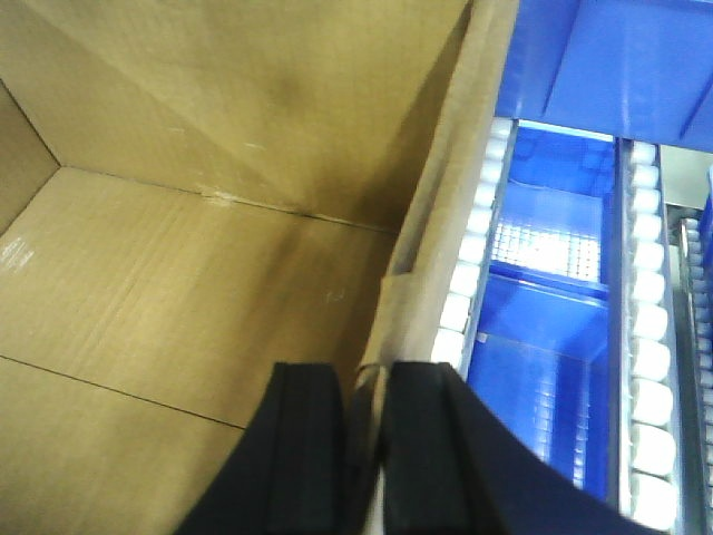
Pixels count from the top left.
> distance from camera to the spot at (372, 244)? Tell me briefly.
Close to 37.3 centimeters.
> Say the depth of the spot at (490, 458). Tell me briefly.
8.3 centimeters from the camera.
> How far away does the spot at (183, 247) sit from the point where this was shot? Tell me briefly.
Roughly 37.6 centimeters from the viewpoint.
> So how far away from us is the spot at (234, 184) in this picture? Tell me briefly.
38.0 centimeters, roughly.
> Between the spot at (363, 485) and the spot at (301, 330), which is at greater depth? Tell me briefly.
I'd go with the spot at (301, 330).
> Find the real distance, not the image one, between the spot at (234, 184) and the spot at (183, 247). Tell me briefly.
That's roughly 5.6 centimeters.
